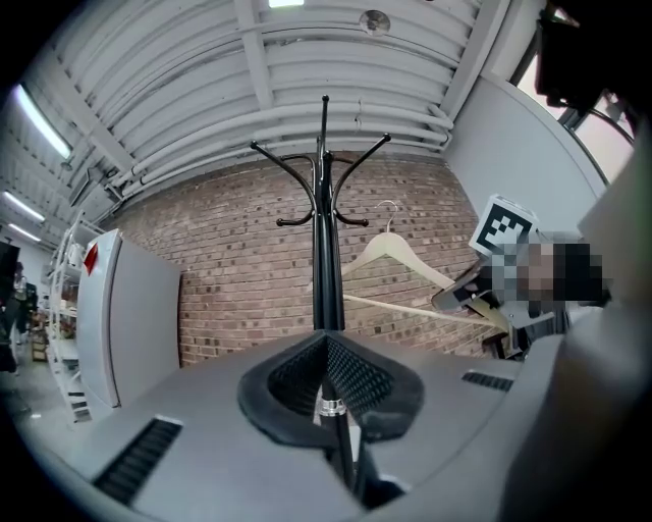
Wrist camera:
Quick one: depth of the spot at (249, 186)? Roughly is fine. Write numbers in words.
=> one thousand one hundred seventy-one millimetres
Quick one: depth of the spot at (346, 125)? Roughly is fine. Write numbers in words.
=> one thousand sixty-nine millimetres
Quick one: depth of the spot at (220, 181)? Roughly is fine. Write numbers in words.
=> one thousand one hundred ninety-nine millimetres
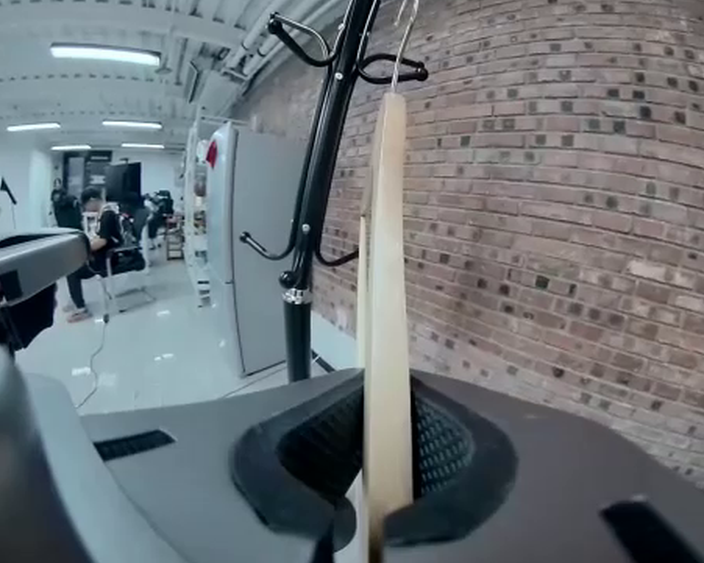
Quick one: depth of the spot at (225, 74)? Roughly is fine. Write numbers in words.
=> one thousand eight hundred sixty-four millimetres
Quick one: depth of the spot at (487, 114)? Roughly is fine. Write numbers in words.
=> six hundred twenty-eight millimetres
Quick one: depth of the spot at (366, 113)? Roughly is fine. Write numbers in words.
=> one thousand fifty-one millimetres
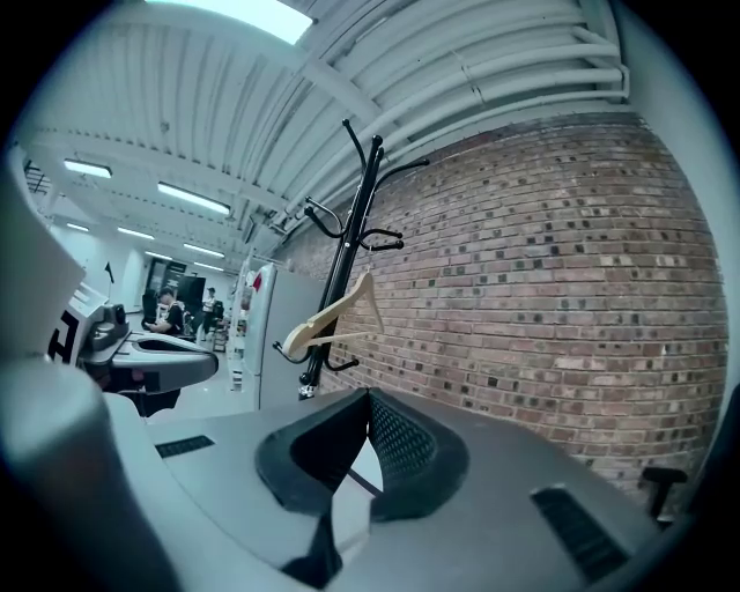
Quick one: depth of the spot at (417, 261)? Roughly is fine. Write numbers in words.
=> one thousand thirty-nine millimetres
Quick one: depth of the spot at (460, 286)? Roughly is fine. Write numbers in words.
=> eight hundred thirty-four millimetres
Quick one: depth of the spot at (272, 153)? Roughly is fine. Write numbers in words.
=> one thousand five hundred seven millimetres
